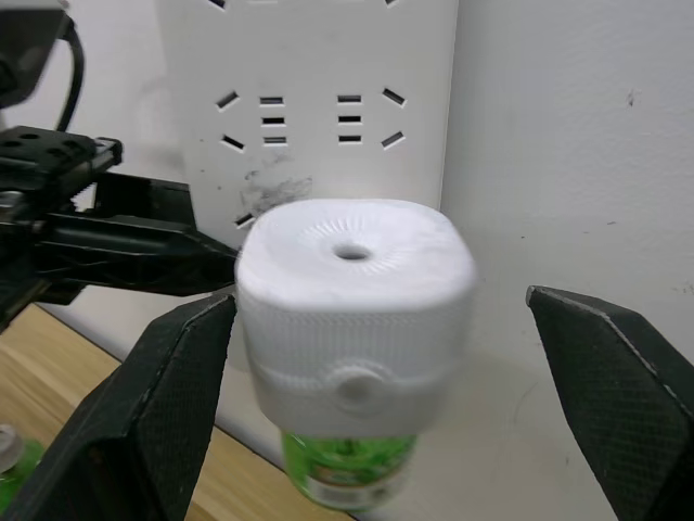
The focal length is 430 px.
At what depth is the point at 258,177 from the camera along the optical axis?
0.444ft

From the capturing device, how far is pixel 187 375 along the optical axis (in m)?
0.073

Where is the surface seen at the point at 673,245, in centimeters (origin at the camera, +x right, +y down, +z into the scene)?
(11.8, -0.4, 15.0)

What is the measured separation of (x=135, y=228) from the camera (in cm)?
14.0

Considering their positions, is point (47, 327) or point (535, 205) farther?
point (47, 327)

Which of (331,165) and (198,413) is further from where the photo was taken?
(331,165)

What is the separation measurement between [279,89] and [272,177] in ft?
0.088

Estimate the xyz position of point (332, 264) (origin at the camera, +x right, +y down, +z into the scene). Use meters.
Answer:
(-0.003, 0.002, 0.096)

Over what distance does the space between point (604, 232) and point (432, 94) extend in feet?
0.299

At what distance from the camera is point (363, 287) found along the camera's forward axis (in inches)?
3.42

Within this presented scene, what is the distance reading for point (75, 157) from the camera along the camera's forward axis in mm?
154

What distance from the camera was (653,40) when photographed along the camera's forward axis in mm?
129

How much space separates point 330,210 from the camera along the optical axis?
12.3 cm

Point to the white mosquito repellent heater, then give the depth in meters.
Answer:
(356, 281), 0.089 meters

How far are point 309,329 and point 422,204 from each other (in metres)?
0.069

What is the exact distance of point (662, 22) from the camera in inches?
4.99

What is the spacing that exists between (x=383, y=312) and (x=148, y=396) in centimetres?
4.4

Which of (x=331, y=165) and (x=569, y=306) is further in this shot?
(x=331, y=165)
